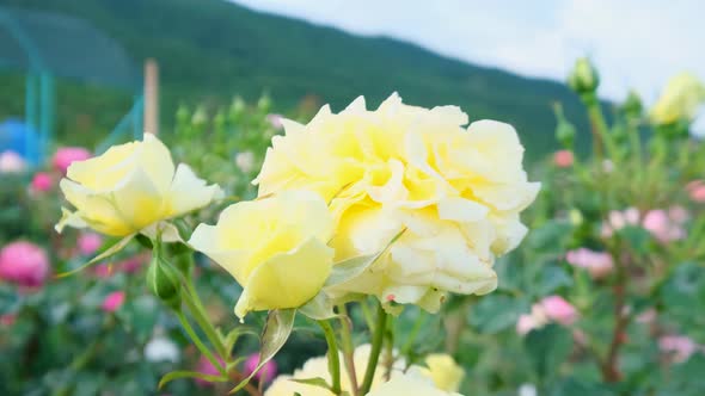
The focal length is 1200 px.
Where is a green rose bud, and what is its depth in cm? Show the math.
Position in the image: (164, 282)
Edges: (152, 257), (177, 309)
Size in pixels = sqrt((177 - 152)^2 + (309 - 257)^2) = 58 px
Real size: about 2.3 cm
Depth = focal length * real size / size in pixels = 1200 * 2.3 / 58 = 47.6 cm
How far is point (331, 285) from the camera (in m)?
0.434
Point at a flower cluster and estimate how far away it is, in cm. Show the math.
Position in the image: (410, 195)
Edges: (274, 142), (522, 235)
Size in pixels = sqrt((522 - 274)^2 + (235 - 142)^2) = 265 px
Real size: about 9.8 cm
Depth = focal length * real size / size in pixels = 1200 * 9.8 / 265 = 44.4 cm
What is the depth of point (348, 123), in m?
0.448
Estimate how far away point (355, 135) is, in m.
0.447
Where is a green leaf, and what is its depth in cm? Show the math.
Position in the image: (355, 265)
Edges: (324, 285), (405, 230)
Size in pixels = sqrt((405 - 324)^2 + (285 - 230)^2) = 98 px
Real size: about 3.5 cm
Depth = focal length * real size / size in pixels = 1200 * 3.5 / 98 = 42.9 cm
